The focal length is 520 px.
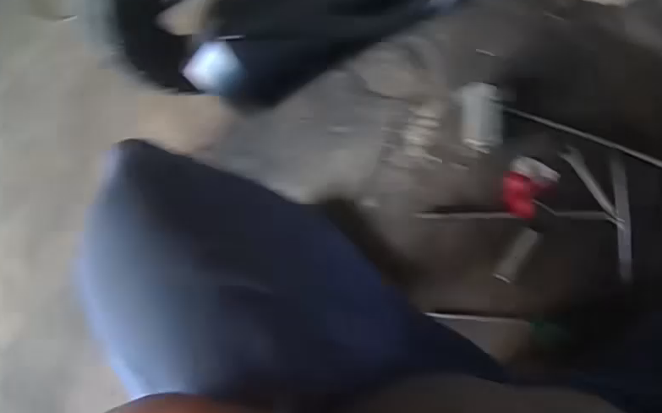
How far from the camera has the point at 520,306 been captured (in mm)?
666

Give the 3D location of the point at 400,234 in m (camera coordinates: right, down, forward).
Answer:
(0.097, 0.039, 0.724)

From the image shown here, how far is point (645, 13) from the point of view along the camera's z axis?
682 millimetres

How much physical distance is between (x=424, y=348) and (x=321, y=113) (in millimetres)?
461

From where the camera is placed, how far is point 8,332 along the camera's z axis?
88.9 centimetres

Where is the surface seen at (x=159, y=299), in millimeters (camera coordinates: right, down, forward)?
(-123, 64, 355)

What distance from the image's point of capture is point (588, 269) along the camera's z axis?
0.651 m

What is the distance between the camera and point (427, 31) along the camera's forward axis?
741 mm

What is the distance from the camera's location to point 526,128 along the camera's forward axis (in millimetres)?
719

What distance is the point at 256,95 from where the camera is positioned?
1.481ft

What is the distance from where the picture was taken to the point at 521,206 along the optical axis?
68.7 centimetres

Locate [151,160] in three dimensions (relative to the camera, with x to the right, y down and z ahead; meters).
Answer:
(-0.139, -0.038, 0.387)

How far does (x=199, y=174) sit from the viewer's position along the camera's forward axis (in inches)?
15.72
